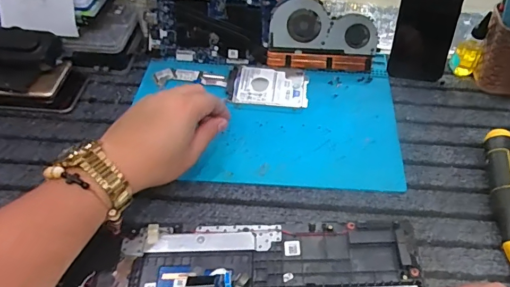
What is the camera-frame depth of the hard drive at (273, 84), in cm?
57.8
